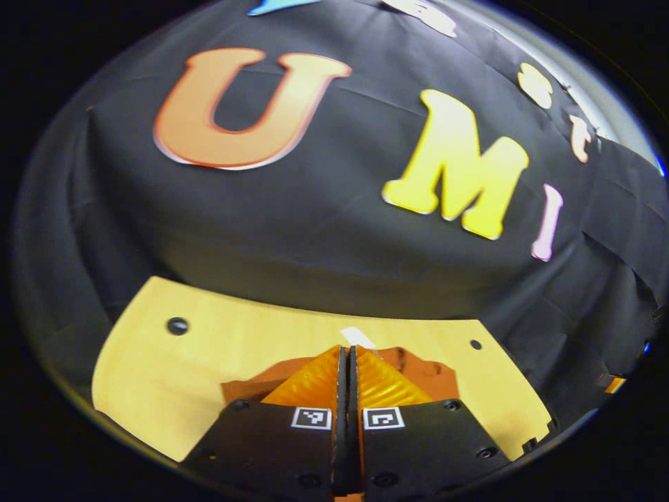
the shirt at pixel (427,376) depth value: 403 mm
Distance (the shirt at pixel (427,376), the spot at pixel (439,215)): 412 mm
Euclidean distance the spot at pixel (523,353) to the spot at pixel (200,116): 1457 mm
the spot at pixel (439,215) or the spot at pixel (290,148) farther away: the spot at pixel (439,215)
